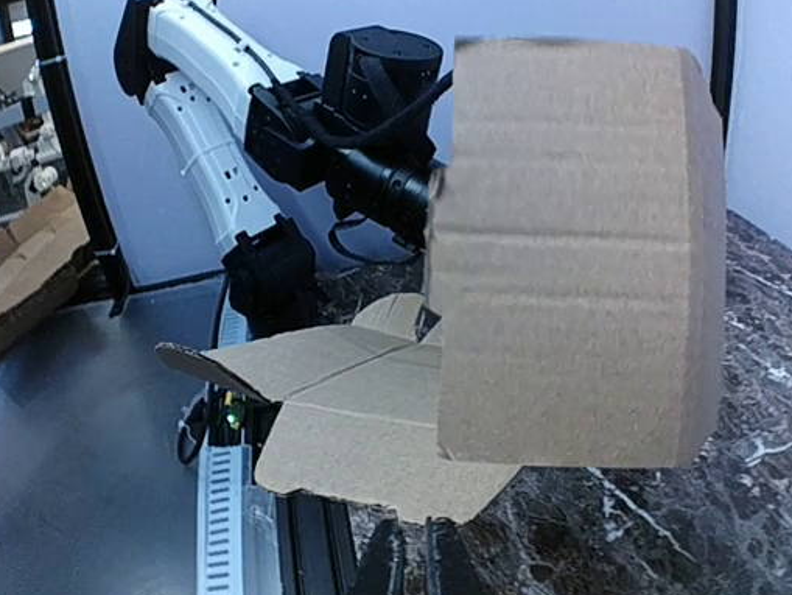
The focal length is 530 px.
Query: What lateral and vertical jog brings the TCP onto the line toward the box at (573, 352)? A rough figure will do.
Result: right: 3 cm; up: 3 cm
Query: Teleop check — nudging the hand 4 cm forward, would it still be short of the box at (573, 352)? Yes or no?
Result: no
